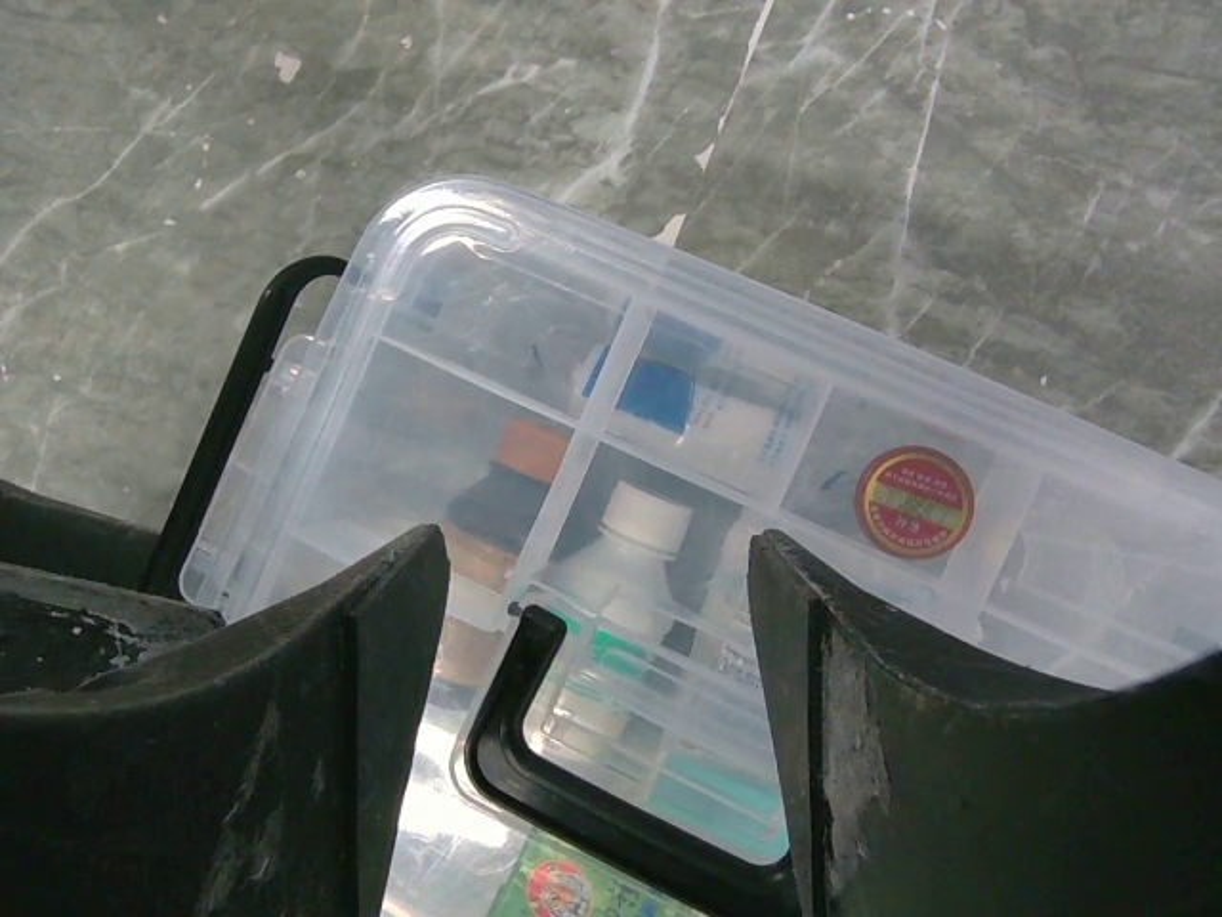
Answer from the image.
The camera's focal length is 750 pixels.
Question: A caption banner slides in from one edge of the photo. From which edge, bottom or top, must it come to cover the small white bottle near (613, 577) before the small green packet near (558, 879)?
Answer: top

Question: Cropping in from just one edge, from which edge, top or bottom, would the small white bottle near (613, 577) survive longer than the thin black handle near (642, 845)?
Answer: bottom

